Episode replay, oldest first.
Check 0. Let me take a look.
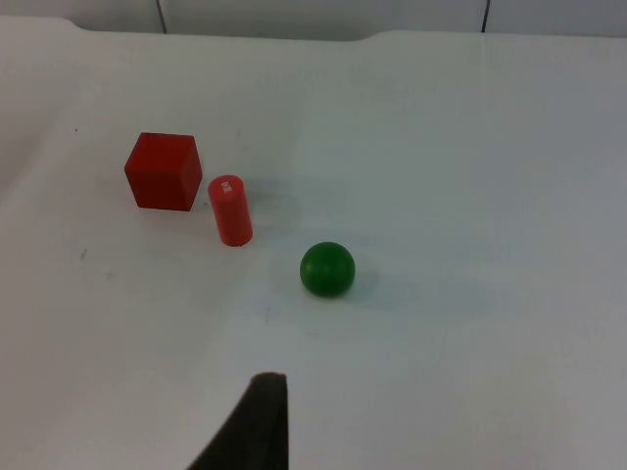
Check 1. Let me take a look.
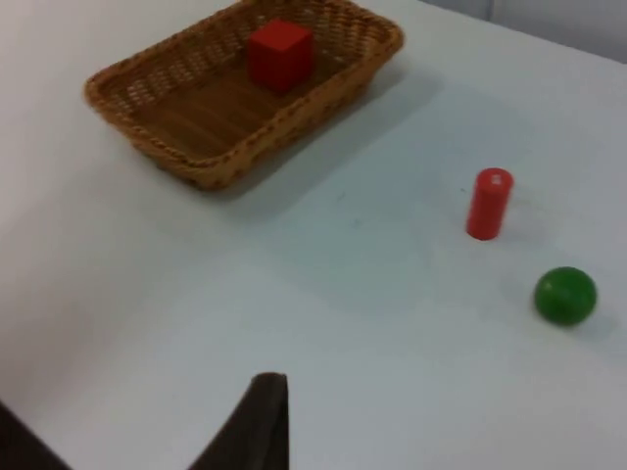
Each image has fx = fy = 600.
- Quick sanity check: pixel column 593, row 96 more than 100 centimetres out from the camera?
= No
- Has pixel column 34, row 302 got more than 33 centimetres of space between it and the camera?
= Yes
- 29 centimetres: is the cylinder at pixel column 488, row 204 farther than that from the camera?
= Yes
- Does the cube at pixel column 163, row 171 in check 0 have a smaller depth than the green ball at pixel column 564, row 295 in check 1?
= No
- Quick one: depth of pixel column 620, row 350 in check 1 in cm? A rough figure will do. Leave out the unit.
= 43
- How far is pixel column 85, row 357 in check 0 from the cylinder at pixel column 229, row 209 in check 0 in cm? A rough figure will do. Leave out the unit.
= 15
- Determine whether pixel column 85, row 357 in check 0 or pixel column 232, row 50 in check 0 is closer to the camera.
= pixel column 85, row 357 in check 0
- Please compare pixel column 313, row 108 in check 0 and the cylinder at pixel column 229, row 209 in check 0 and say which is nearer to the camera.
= cylinder at pixel column 229, row 209 in check 0
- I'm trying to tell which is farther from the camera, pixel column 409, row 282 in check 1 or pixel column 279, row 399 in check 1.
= pixel column 409, row 282 in check 1
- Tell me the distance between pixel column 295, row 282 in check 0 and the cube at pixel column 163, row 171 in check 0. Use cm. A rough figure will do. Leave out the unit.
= 15
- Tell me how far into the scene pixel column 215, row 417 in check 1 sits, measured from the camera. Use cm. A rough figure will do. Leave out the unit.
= 41
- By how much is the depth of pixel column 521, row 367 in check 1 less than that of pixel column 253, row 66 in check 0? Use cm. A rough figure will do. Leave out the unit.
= 26
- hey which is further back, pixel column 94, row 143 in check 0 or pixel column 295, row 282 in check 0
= pixel column 94, row 143 in check 0
